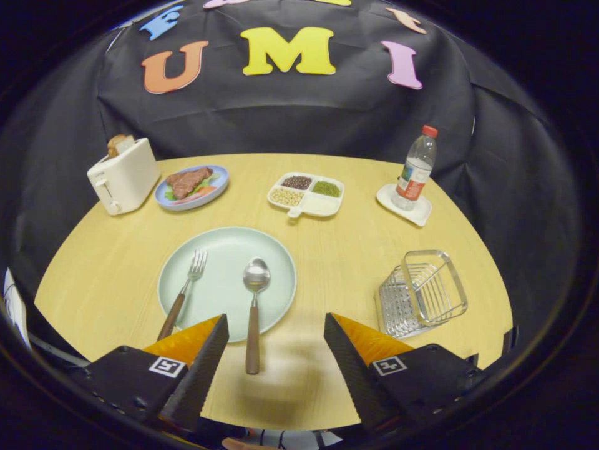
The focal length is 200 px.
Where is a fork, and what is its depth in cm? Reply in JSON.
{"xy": [199, 255], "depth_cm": 31.5}
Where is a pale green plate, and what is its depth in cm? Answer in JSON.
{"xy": [219, 295], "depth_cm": 26.1}
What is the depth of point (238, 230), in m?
0.343
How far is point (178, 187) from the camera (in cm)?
45.3
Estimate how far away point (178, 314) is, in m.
0.206
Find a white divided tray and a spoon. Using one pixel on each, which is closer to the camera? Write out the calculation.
White divided tray: pixel (319, 205), depth: about 40.4 cm
Spoon: pixel (255, 274), depth: about 28.8 cm
Comparison: 28.8 < 40.4
Closer: spoon
